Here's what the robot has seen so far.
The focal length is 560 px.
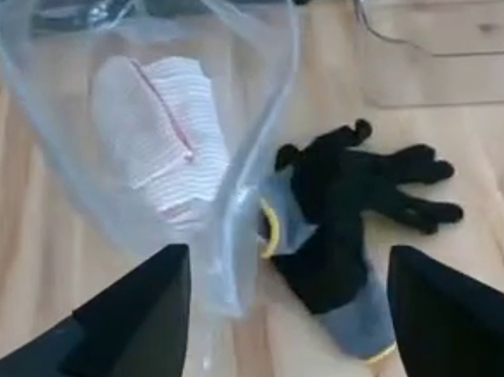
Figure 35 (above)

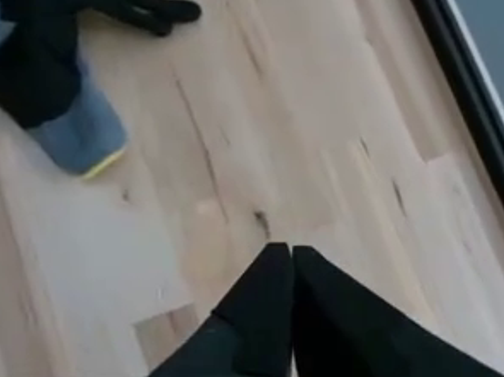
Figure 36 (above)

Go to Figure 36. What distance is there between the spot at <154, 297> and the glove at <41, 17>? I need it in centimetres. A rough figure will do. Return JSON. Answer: {"estimate_cm": 21}
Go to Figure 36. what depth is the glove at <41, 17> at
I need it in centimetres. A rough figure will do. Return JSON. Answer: {"estimate_cm": 37}
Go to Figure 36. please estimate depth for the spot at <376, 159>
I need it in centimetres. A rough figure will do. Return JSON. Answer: {"estimate_cm": 46}
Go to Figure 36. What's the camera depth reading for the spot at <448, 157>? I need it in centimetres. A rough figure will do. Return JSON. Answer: {"estimate_cm": 47}
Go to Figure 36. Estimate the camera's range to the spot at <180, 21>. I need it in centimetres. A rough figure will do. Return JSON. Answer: {"estimate_cm": 43}
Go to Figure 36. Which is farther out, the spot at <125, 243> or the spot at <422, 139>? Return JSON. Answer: {"estimate": "spot at <422, 139>"}
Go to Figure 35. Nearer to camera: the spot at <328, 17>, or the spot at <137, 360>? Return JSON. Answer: {"estimate": "spot at <137, 360>"}
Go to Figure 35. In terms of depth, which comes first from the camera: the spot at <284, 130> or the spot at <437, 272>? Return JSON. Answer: {"estimate": "spot at <437, 272>"}
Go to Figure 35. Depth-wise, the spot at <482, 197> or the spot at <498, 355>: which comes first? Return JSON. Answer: {"estimate": "spot at <498, 355>"}
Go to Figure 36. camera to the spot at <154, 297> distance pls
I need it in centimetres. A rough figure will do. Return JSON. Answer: {"estimate_cm": 40}
